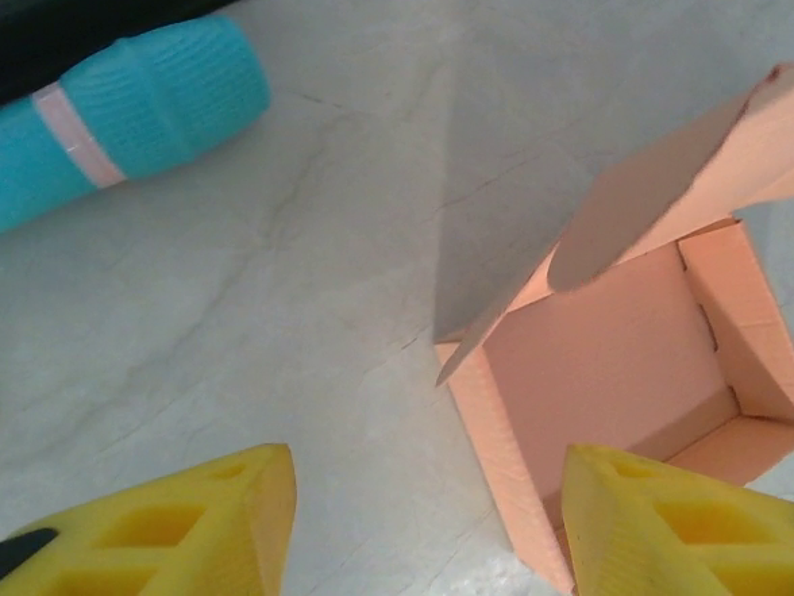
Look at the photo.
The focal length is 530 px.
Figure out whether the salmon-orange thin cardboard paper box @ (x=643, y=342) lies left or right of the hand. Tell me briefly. The salmon-orange thin cardboard paper box @ (x=643, y=342)? right.
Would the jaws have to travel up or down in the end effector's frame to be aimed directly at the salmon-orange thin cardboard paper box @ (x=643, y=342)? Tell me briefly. Move the gripper down.
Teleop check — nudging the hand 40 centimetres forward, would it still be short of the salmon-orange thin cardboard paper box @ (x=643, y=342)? no
